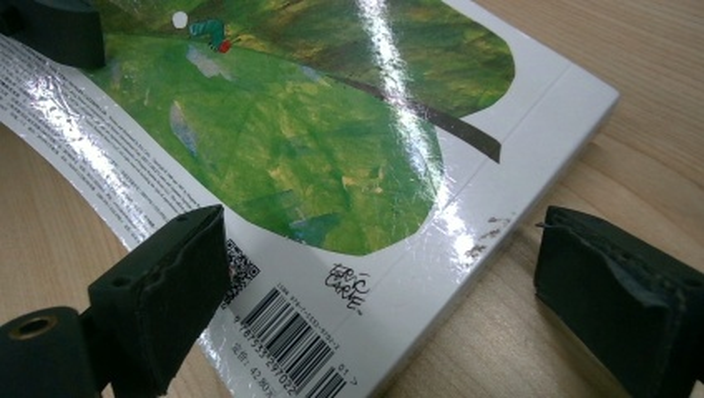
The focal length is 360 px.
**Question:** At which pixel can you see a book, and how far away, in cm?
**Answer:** 332,141, 9.6 cm

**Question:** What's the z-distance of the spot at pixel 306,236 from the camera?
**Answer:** Maybe 8.8 cm.

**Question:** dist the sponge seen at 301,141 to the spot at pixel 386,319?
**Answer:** I'd need a view that shows the sponge, and this one doesn't.

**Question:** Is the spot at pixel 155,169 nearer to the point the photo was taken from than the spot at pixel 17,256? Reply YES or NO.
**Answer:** YES.

